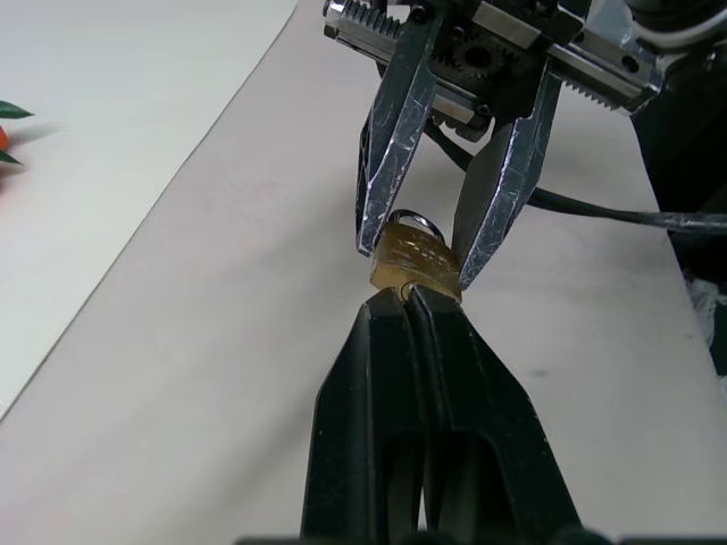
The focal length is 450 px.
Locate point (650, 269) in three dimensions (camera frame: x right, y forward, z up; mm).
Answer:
(201, 309, 3)

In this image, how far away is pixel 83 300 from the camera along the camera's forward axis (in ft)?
0.866

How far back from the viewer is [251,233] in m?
0.309

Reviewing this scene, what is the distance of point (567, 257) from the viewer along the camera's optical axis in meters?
0.309

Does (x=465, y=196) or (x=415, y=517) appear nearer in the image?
(x=415, y=517)

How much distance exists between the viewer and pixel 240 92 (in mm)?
423

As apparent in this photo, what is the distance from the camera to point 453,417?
61 mm

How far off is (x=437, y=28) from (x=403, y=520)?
0.394 ft

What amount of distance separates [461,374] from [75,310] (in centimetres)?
26.6

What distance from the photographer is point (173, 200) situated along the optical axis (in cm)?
32.4

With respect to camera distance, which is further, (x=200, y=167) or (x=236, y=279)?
(x=200, y=167)

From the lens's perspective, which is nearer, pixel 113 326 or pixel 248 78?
pixel 113 326

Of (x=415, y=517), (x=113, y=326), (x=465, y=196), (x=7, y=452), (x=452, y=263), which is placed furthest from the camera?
(x=113, y=326)

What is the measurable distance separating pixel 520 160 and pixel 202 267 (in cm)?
22.7

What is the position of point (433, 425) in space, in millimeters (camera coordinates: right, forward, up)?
(10, 63, -21)

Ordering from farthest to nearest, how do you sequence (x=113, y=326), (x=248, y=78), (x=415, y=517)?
(x=248, y=78) > (x=113, y=326) > (x=415, y=517)

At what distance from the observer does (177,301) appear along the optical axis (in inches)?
10.60

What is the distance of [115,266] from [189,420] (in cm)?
12.2

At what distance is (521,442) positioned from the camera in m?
0.060

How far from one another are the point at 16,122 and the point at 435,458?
454 millimetres

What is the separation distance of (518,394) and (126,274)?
0.275 m

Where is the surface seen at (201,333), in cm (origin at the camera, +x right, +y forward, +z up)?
(-9.3, 25.6, -3.4)

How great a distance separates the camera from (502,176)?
0.110 metres
